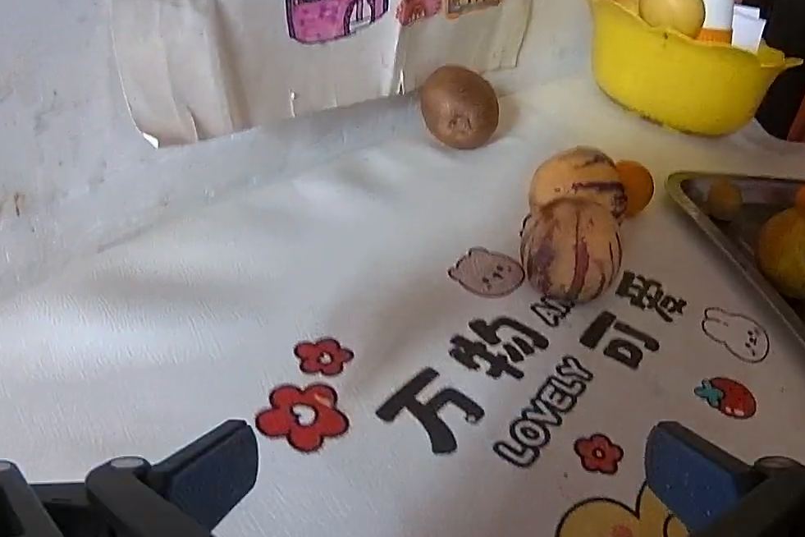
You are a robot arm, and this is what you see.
Judging by the image, how wide do you think the brown kiwi @ <461, 107> is (m)? No need to be exact. Answer: The brown kiwi @ <461, 107>: about 0.05 metres.
What is the depth value of the brown kiwi @ <461, 107> (m)? No need to be exact. Answer: Somewhere near 0.37 metres.
If I'm looking through this camera, how far away is the white cloth @ <160, 337> (m)? No need to be exact. Answer: Looks like 0.21 metres.
Which is closer to the camera if you compare the yellow bowl @ <707, 89> and the small orange @ <639, 170>? Answer: The small orange.
